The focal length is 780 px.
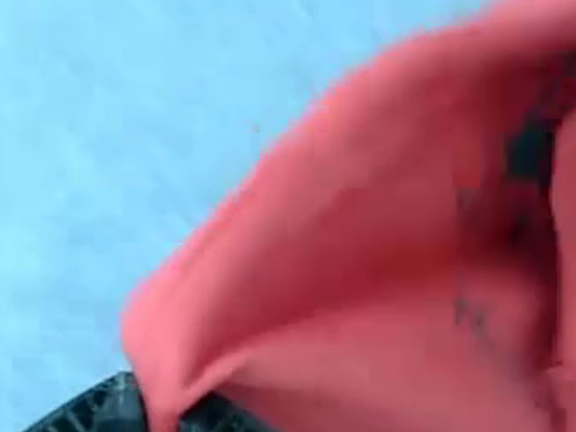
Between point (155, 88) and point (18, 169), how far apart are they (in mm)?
68

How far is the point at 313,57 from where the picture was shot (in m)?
0.346

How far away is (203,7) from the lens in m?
0.350

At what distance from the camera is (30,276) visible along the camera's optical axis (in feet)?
0.998

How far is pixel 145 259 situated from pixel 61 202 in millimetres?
43

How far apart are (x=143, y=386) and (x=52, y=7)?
0.865ft

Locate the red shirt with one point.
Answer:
[480,376]

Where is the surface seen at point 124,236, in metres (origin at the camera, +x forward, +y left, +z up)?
(0.313, 0.066, -0.008)

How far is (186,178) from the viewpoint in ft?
1.062

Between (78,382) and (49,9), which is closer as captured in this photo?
(78,382)

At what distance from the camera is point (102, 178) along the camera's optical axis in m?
0.321

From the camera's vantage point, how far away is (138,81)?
0.336m

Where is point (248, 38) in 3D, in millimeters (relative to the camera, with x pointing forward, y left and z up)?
(347, 18, 77)

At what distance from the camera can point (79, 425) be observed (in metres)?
0.110

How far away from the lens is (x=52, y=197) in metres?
0.316

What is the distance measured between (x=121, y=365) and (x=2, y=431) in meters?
0.051
